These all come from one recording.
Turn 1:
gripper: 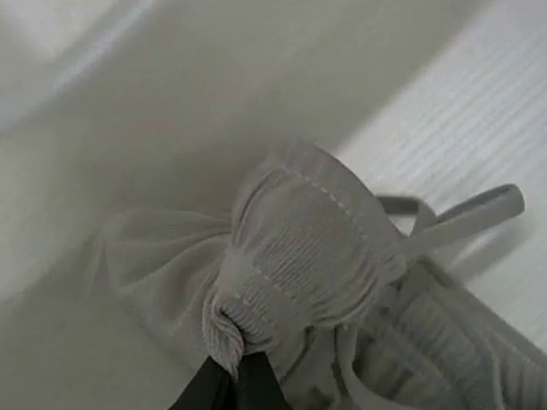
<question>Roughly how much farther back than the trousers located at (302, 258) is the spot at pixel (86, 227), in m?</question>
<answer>0.194</answer>
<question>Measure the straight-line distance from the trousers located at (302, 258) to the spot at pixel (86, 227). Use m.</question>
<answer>0.220</answer>
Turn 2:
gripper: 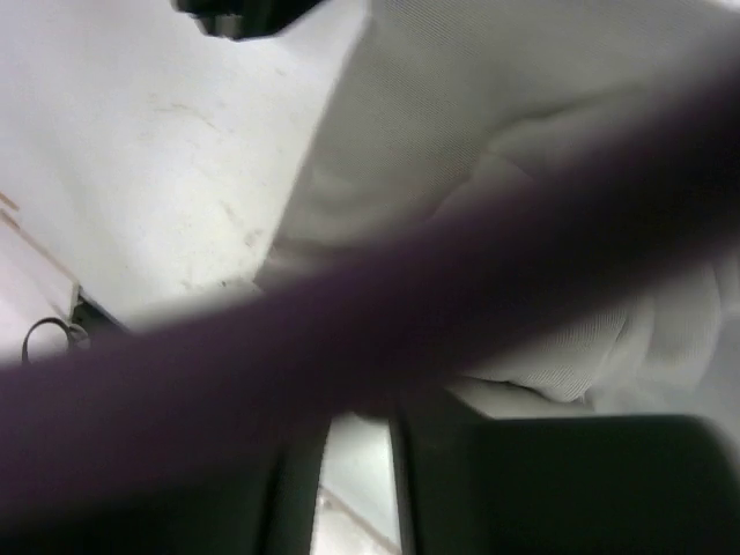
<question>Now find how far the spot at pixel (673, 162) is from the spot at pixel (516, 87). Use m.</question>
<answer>0.071</answer>
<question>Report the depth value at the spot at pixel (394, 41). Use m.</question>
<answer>0.214</answer>
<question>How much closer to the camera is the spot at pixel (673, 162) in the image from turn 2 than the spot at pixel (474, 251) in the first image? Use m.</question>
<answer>0.114</answer>
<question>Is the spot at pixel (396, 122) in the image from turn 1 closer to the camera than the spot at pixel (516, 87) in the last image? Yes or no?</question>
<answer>No.</answer>
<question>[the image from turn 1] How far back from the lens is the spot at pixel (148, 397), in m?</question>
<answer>0.317</answer>
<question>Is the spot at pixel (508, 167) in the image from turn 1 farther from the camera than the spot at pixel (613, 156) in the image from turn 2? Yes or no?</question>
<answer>Yes.</answer>
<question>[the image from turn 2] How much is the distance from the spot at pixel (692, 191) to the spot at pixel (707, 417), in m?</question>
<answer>0.112</answer>
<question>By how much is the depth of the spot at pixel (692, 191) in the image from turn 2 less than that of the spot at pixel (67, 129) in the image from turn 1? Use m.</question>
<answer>0.181</answer>
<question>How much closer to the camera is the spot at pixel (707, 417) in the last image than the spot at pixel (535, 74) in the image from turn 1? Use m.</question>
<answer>0.082</answer>
